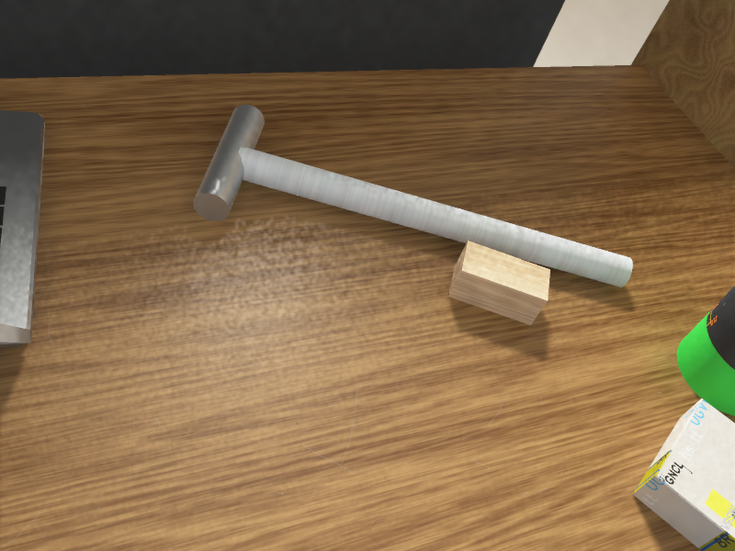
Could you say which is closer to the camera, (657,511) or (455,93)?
(657,511)

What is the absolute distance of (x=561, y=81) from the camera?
802 mm

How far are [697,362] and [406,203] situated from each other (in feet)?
0.807

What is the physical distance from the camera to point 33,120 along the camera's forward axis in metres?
0.554

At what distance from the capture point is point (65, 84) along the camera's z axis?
0.606 m

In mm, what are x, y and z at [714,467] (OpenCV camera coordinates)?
(223, 124, 481)

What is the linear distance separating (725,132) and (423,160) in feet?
1.146

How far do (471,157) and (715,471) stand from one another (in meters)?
0.331

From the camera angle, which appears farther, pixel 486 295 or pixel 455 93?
pixel 455 93

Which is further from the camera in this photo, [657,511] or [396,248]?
[396,248]

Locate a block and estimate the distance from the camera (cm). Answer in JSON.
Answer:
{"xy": [500, 283], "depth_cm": 53.8}

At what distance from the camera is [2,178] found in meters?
0.511

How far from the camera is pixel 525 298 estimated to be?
1.780 ft

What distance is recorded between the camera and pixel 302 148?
62.7cm

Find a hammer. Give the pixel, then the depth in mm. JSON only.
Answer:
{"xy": [385, 205], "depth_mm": 576}

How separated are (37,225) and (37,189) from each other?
0.106 ft

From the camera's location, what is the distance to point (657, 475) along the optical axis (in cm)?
46.6

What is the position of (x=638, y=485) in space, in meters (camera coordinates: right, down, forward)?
(0.178, 0.137, 0.489)

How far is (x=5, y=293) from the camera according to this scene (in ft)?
1.491
